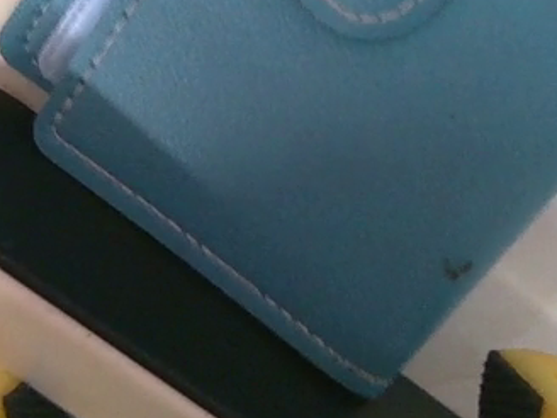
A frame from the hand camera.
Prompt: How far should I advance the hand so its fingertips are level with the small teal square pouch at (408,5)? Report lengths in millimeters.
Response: 12 mm in the pointing direction.

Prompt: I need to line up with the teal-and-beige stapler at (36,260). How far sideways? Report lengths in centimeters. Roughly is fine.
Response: Best guess: 3 cm to the left.

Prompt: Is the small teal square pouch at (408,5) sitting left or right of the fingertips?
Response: Right for the small teal square pouch at (408,5).

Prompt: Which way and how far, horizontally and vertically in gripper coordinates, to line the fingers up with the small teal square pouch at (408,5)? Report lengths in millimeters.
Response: The gripper should go 16 mm to the right and 51 mm up.

